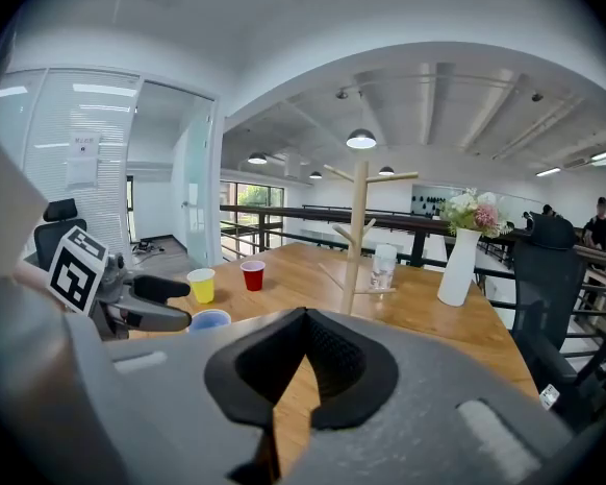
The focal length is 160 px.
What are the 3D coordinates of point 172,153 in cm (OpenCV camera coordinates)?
(-324.9, -212.0, 288.1)

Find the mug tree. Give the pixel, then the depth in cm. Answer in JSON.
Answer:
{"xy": [357, 237], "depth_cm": 23.3}

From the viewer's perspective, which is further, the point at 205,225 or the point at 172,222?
the point at 172,222

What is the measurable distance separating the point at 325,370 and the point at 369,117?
4639mm

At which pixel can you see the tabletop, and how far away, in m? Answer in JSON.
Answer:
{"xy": [421, 310], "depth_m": 0.361}

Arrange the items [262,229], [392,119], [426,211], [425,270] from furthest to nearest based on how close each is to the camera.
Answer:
[426,211] → [392,119] → [262,229] → [425,270]

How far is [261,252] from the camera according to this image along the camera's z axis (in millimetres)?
799

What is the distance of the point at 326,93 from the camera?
2.400m

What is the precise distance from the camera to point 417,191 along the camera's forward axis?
500.1cm

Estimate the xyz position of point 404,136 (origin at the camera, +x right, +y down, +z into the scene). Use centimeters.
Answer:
(310.4, -321.0, 366.1)

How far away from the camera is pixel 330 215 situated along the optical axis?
1.043 meters

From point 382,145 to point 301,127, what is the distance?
2813 mm

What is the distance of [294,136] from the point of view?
4.270m

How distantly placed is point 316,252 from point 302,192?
6.444 metres

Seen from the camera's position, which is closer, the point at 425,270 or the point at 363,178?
the point at 363,178

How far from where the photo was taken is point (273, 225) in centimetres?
655.0

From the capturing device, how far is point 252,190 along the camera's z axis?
5.341 metres

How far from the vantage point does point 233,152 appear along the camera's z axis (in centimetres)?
388.1

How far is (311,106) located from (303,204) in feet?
14.557
